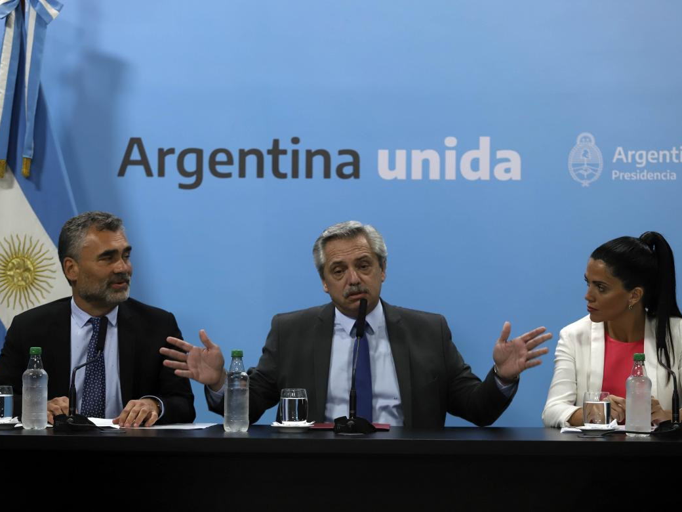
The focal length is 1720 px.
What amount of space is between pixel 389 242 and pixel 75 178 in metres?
1.51

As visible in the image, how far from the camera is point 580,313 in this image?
7.95m

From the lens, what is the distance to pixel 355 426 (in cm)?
498

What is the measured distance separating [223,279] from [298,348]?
159cm

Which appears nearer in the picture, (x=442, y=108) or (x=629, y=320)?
(x=629, y=320)

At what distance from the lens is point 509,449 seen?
4.68 metres

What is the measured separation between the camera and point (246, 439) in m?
4.73

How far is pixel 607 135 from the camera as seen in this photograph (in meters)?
7.96

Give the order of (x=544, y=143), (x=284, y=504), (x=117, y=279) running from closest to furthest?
1. (x=284, y=504)
2. (x=117, y=279)
3. (x=544, y=143)

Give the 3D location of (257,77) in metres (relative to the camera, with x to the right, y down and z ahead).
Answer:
(-0.40, -0.85, 8.14)

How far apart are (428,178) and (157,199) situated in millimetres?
1288

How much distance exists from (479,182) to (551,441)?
3427 mm

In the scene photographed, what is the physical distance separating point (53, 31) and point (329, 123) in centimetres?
139

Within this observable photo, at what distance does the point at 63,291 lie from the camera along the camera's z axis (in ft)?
26.0

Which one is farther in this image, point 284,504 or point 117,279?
point 117,279

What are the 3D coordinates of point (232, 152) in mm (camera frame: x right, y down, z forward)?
(-513, -488, 8114)

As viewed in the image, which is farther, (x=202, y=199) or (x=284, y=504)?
(x=202, y=199)

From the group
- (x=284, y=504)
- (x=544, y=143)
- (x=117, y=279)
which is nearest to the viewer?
(x=284, y=504)

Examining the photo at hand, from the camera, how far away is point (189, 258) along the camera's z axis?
8132 mm

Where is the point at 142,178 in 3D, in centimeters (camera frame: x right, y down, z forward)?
(-94, -37, 814)

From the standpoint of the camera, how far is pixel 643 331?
6.68 m

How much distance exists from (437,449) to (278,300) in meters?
3.48

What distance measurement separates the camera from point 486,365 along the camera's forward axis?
7986mm
